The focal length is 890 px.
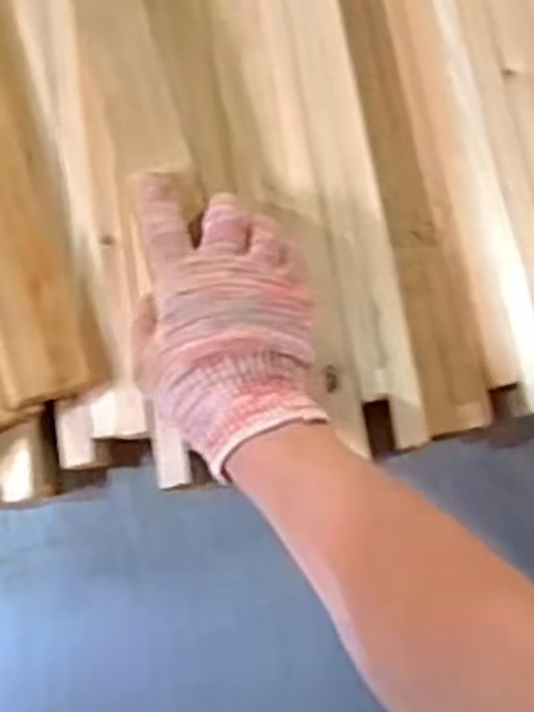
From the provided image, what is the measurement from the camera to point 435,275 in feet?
1.97

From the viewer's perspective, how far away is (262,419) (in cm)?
47.8

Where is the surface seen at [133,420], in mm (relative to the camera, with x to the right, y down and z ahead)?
(-84, 39, 587)

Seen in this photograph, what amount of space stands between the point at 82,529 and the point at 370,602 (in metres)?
0.28

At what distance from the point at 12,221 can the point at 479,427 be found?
0.33 metres

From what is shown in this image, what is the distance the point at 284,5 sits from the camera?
23.77 inches

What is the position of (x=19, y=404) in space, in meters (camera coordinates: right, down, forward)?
(-0.148, 0.027, 0.558)

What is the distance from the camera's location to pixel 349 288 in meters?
0.58

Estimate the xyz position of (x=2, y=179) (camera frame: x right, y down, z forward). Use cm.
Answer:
(-17.2, -11.6, 58.1)

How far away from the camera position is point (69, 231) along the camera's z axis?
59.8 cm

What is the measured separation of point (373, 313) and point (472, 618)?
25.3cm

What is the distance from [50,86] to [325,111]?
0.636 feet

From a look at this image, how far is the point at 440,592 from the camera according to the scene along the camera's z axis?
0.37 metres

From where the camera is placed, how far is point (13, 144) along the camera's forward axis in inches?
23.31

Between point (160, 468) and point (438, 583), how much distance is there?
0.795 feet

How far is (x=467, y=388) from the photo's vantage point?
1.954 ft

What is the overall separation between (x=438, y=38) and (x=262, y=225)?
19.9 cm

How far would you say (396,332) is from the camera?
571 millimetres
